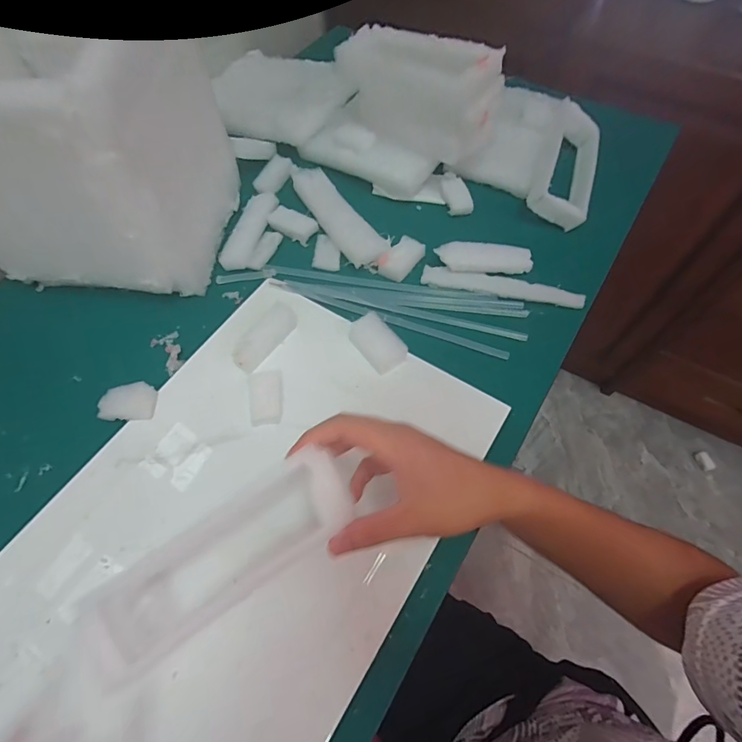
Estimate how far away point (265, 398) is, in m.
0.419
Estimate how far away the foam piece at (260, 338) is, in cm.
44.6
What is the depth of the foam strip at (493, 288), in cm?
48.8
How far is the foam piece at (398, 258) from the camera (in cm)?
50.7
